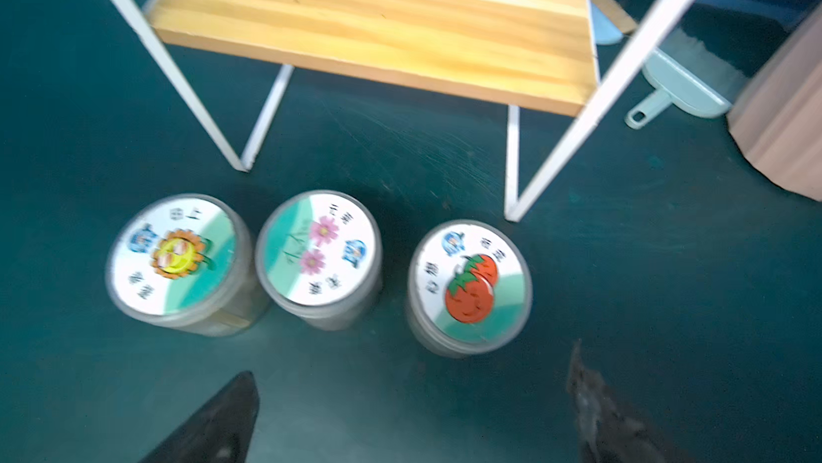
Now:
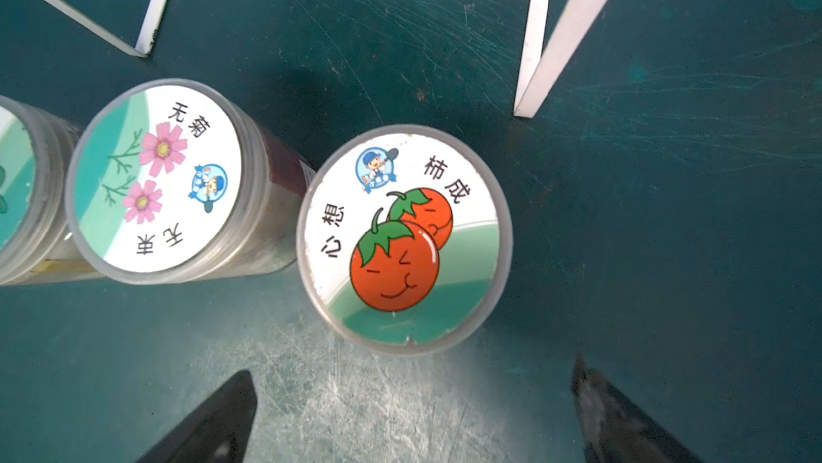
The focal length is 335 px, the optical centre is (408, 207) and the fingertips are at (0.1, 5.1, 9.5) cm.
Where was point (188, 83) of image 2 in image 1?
[335, 193]
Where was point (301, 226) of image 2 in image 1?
[412, 275]
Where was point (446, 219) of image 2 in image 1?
[495, 271]
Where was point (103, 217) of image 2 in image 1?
[285, 271]
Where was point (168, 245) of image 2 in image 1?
[330, 288]
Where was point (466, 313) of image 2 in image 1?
[510, 323]
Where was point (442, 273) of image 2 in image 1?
[496, 300]
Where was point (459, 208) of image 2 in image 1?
[501, 265]
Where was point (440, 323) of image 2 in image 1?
[497, 329]
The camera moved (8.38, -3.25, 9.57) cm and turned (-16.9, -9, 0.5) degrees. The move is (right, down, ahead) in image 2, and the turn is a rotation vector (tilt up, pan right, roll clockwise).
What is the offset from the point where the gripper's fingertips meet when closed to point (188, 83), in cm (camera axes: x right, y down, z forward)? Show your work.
Match in image 1: (335, 193)
Lens distortion: small
With the camera's turn undone = (335, 193) rotated by (16.9, 9, -0.5) degrees = (386, 91)
Shift in x = 386 − 188 = 198 px
Pixels from centre = 386 − 408 = -22 px
Depth = (focal length × move right − pixels from centre × move ahead) / shift = (335 × 8.38 − (-22) × 9.57) / 198 = (2807.3 − (-210.54)) / 198 = 3017.84 / 198 = 15.2 cm
Right of the camera ≈ -10.0 cm
Down from the camera ≈ -5.3 cm
From the fingertips = (right, down, depth) − fingertips = (-10.0, -5.3, 15.2) − (0.1, 5.1, 9.5) = (-10.1, -10.4, 5.7) cm
Between the fingers? no
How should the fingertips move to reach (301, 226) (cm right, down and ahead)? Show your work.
Match in image 1: (412, 275)
Lens distortion: small
With the camera's turn undone = (412, 275) rotated by (16.9, 9, -0.5) degrees = (465, 175)
Shift in x = 465 − 301 = 164 px
Pixels from centre = 465 − 408 = 57 px
Depth = (focal length × move right − pixels from centre × move ahead) / shift = (335 × 8.38 − 57 × 9.57) / 164 = (2807.3 − 545.49) / 164 = 2261.81 / 164 = 13.8 cm
Right of the camera = (x − centre x) × depth / focal length = (301 − 408) × 13.8 / 335 = -4.4 cm
Down from the camera = (y − centre y) × depth / focal length = (226 − 207) × 13.8 / 335 = 0.8 cm
From the fingertips = (right, down, depth) − fingertips = (-4.4, 0.8, 13.8) − (0.1, 5.1, 9.5) = (-4.5, -4.3, 4.3) cm
Between the fingers? no
